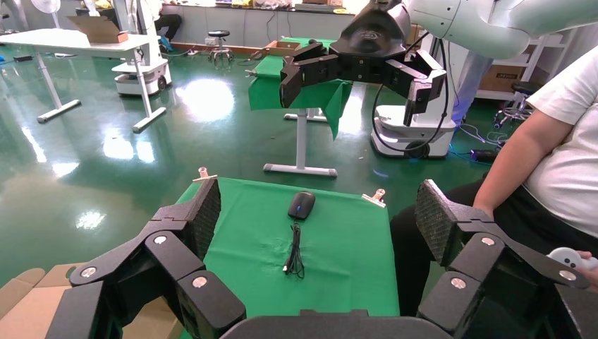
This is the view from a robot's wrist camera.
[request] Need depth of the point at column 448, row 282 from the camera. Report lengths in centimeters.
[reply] 8.7 cm.
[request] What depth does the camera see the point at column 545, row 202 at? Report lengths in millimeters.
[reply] 676 mm.
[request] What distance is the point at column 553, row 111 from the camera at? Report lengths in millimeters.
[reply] 672 mm.
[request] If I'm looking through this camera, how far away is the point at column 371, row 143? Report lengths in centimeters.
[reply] 252.2 cm.
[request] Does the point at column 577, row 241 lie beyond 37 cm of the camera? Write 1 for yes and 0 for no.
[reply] 1
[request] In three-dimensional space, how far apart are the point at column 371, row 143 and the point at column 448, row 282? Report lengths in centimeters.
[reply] 252.2 cm.
